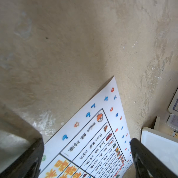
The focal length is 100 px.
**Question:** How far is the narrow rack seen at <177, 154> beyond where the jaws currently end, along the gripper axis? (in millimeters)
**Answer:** 78mm

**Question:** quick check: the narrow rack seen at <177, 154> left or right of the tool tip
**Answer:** right

